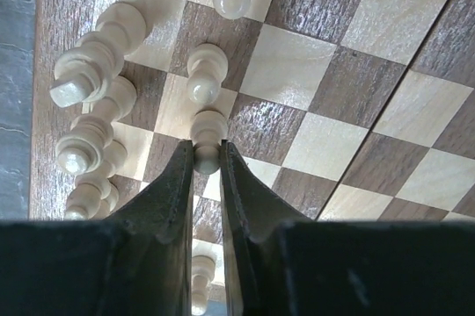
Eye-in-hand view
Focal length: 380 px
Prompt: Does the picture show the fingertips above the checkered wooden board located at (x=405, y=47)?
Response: No.

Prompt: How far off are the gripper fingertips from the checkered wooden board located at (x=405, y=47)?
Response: 8.4cm.

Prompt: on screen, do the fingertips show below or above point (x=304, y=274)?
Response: Above.

